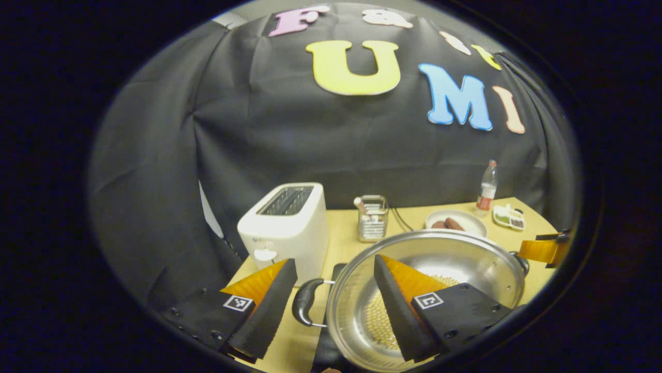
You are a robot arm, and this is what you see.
1. Camera distance of the point at x=246, y=231?
A. 233 millimeters
B. 111 millimeters
A
2. Please report the distance between the lens and the point at x=230, y=159.
A. 547 millimeters
B. 823 millimeters
A
3. How far back from the lens is the point at x=457, y=105?
A. 274 millimeters
B. 432 millimeters
C. 681 millimeters
B
4. How far does the point at x=195, y=185 lie from the point of view of this shot?
A. 234 millimeters
B. 490 millimeters
B
5. Estimate how far from the lens the point at x=225, y=233 is.
A. 671 millimeters
B. 1167 millimeters
C. 2030 millimeters
A
6. Quick one: depth of the point at x=288, y=96?
A. 271 millimeters
B. 822 millimeters
C. 472 millimeters
D. 1433 millimeters
C
